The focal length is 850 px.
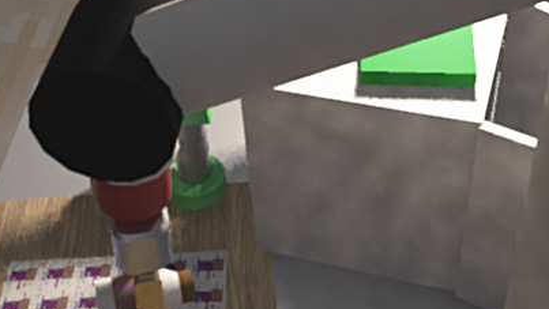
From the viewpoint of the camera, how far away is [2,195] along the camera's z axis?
1.247 meters

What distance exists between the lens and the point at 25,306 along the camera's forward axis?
1.097m

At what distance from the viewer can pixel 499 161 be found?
883mm

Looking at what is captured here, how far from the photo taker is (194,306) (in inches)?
42.58

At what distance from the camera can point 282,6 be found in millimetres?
496

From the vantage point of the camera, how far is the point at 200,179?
46.64 inches

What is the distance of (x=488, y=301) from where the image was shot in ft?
3.400

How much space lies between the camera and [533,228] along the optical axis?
639 mm

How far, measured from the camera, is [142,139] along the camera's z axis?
1.752 ft
